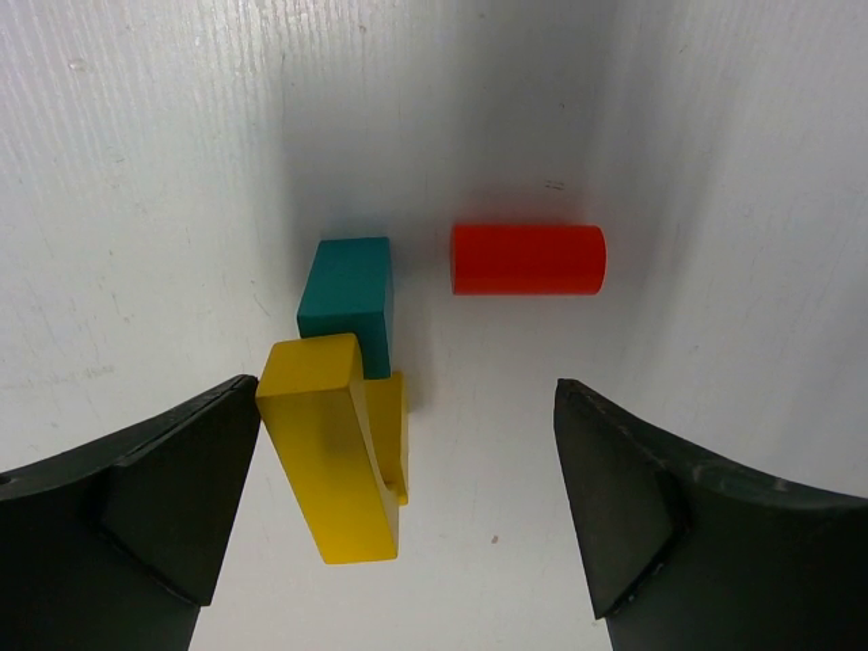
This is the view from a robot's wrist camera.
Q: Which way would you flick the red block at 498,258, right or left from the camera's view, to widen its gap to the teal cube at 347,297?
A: right
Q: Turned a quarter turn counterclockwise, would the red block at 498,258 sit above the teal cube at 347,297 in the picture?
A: yes
